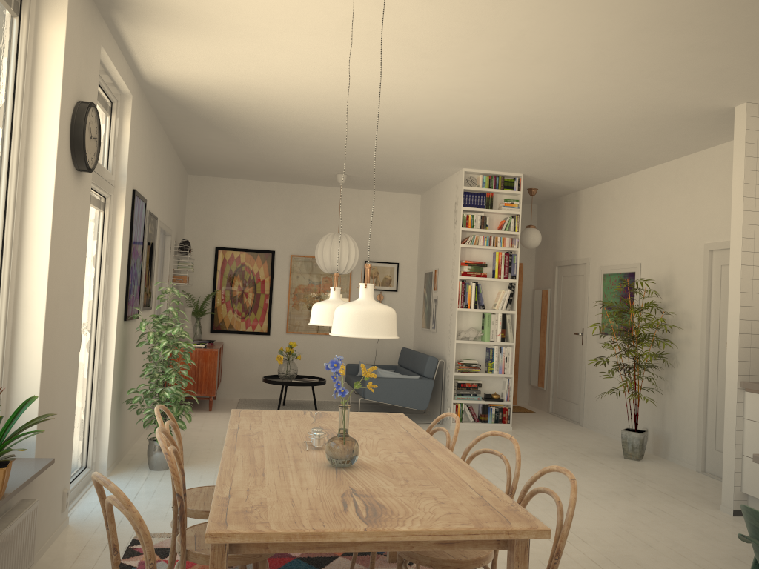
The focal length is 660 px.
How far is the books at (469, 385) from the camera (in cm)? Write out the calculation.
Edge pixels: (454, 385), (481, 386)
Real size ~ 30.9 cm
Size in the image = sqrt((481 - 454)**2 + (386 - 385)**2) = 27 px
Distance from the camera = focal length * real size / size in the image = 660 * 30.9 / 27 = 755.3 cm
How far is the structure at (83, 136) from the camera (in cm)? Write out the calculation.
Edge pixels: (85, 101), (85, 171)
Real size ~ 37.4 cm
Size in the image = 171 - 101 = 70 px
Distance from the camera = focal length * real size / size in the image = 660 * 37.4 / 70 = 352.6 cm
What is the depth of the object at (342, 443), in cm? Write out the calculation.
Edge pixels: (341, 356), (343, 467)
Real size ~ 38.9 cm
Size in the image = sqrt((343 - 341)**2 + (467 - 356)**2) = 111 px
Distance from the camera = focal length * real size / size in the image = 660 * 38.9 / 111 = 231.3 cm
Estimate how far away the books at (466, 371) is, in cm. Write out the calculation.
Edge pixels: (455, 371), (480, 371)
Real size ~ 28.7 cm
Size in the image = 480 - 455 = 25 px
Distance from the camera = focal length * real size / size in the image = 660 * 28.7 / 25 = 757.7 cm
